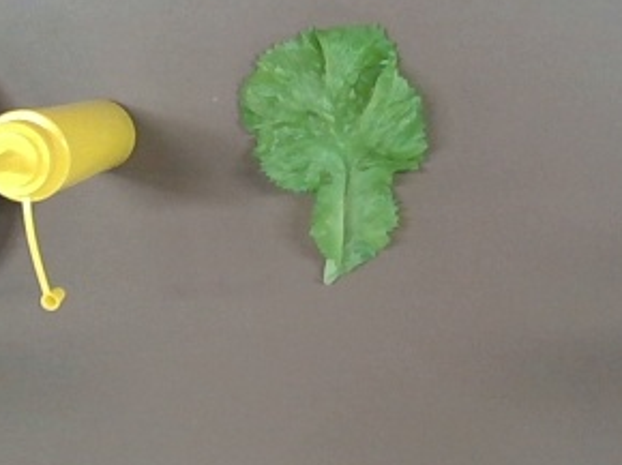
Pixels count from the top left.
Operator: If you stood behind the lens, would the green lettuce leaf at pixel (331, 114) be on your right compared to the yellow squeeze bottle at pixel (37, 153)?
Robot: yes
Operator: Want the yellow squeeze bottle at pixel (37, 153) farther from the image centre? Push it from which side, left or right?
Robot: right
